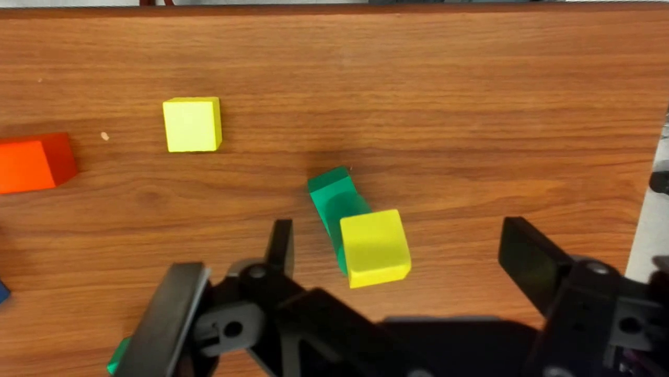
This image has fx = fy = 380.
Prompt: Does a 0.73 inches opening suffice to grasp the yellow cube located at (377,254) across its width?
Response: nope

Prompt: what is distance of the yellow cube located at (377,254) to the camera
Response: 7.1 inches

